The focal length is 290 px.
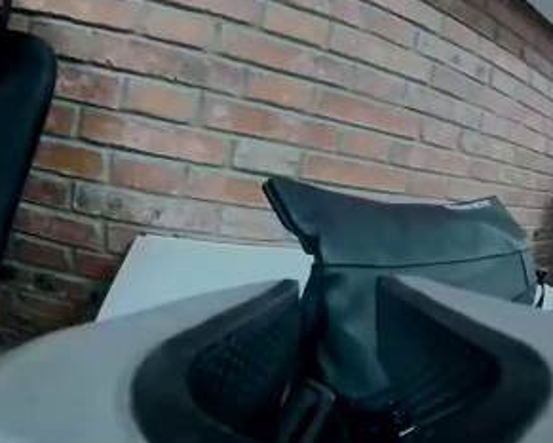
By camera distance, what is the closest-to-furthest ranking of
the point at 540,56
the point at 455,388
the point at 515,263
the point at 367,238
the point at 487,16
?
the point at 455,388 → the point at 367,238 → the point at 515,263 → the point at 487,16 → the point at 540,56

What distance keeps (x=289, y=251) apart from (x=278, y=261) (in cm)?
4.0

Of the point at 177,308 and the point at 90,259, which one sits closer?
the point at 177,308

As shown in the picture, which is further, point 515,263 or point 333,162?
point 333,162

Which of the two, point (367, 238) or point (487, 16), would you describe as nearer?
point (367, 238)

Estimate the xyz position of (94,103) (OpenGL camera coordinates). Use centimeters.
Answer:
(-28.8, 16.2, -39.6)

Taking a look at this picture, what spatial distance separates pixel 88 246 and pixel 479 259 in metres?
0.557

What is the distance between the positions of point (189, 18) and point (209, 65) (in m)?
0.082

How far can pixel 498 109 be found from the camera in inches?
21.03

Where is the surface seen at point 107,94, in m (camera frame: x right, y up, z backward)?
(-0.266, 0.177, -0.395)

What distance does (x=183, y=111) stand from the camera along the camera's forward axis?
0.425 metres

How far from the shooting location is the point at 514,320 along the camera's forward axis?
0.058 metres

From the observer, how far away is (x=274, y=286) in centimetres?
10.4

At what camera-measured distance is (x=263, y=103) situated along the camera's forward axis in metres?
0.440

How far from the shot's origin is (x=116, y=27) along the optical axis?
1.170 ft

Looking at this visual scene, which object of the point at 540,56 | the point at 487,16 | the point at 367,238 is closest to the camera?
the point at 367,238

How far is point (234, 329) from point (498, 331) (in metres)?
0.065

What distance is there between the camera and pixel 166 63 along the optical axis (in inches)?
15.43

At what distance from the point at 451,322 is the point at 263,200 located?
1.470ft

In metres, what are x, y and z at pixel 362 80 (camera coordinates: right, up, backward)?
(0.148, 0.249, -0.452)

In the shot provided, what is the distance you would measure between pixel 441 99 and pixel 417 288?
1.886 feet

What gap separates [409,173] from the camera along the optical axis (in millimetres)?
546

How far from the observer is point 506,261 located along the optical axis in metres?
0.203
